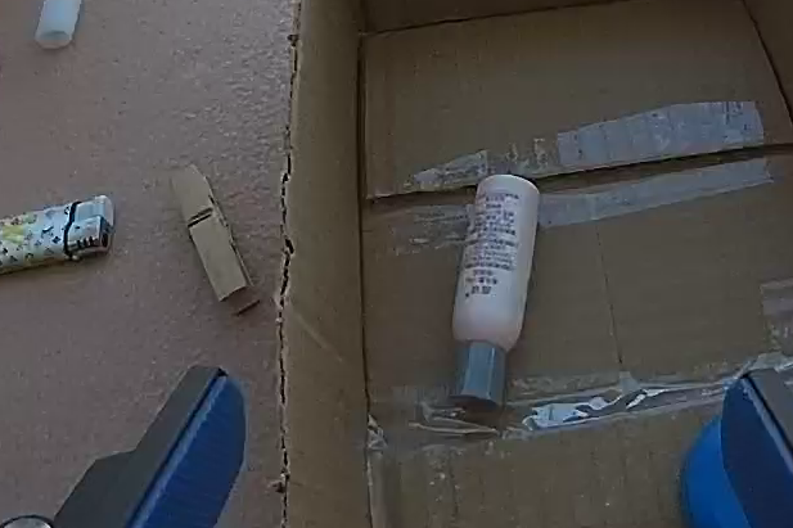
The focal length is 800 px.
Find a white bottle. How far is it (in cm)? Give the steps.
Pixel: (503, 255)
Edges: (474, 412), (508, 175)
Apparent span = √((508 - 474)² + (412 - 175)²) = 239 px
Actual span ≈ 7.3 cm
Distance = focal length · actual span / apparent span = 800 · 7.3 / 239 = 24.4 cm
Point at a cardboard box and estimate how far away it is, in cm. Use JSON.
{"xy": [321, 179], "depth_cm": 23.3}
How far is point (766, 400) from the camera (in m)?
0.10
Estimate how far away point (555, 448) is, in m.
0.22
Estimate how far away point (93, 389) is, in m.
0.25
